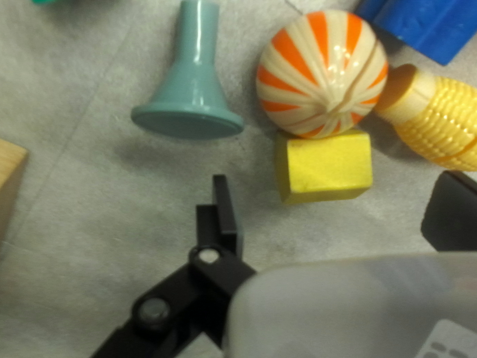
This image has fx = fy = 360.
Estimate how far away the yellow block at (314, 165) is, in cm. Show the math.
Actual size ≈ 4.7 cm
Edge pixels: (275, 168), (371, 163)
Size in the image = √((371 − 275)² + (168 − 163)²) = 96 px
Distance from the camera = focal length × actual size ÷ size in the image = 360 × 4.7 ÷ 96 = 17.6 cm
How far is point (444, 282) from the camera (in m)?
0.07
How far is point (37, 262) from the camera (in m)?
0.25
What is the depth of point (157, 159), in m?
0.20
